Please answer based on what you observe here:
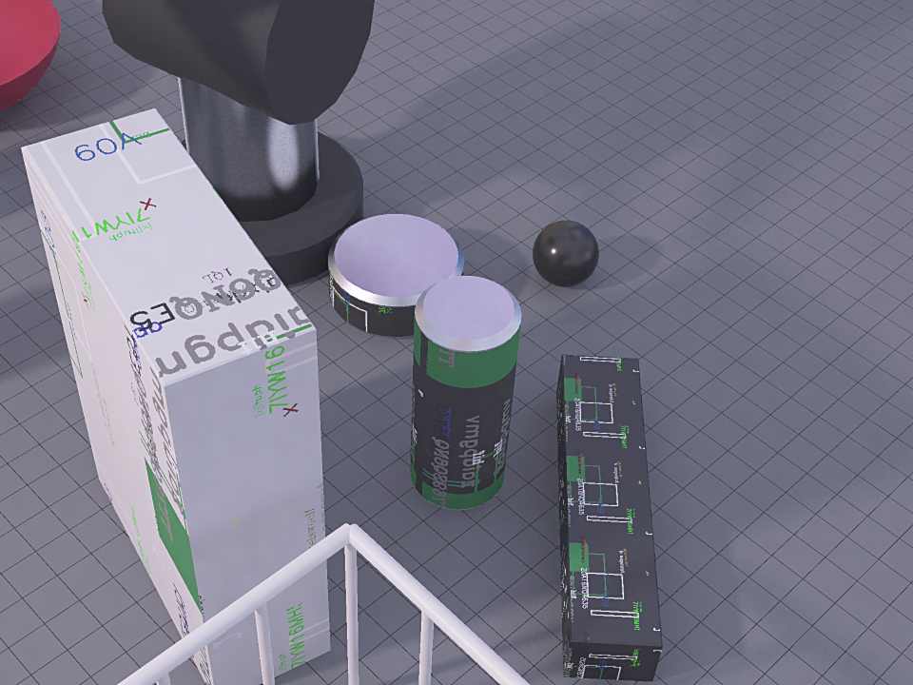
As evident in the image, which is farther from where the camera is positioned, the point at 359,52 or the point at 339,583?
the point at 359,52

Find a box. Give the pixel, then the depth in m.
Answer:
(606, 522), 0.698 m

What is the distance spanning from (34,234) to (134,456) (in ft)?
1.092

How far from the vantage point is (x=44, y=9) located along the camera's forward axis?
99.4 centimetres

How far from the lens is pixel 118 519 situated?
72.9 cm

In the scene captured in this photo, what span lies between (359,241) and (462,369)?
210 mm

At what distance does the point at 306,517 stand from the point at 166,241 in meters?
0.137

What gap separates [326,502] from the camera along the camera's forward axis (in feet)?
2.437

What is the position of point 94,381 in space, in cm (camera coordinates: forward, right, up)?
(63.4, -17.0, -1.9)

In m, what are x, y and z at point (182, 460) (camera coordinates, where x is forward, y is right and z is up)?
(0.522, -0.106, -0.046)

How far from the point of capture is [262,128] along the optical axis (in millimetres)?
802

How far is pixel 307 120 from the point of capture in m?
0.790

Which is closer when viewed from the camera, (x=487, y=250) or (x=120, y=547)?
(x=120, y=547)

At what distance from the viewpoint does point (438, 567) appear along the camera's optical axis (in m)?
0.716

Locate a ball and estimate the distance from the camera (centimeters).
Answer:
(565, 253), 84.2 centimeters

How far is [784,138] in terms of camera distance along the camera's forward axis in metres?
0.995

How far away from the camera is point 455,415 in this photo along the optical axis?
2.237 feet

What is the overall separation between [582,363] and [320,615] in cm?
22.2

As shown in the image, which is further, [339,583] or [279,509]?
[339,583]
